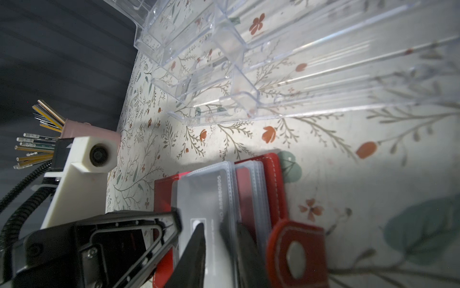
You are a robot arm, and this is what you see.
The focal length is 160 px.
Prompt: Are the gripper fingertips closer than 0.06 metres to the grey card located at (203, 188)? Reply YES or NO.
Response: YES

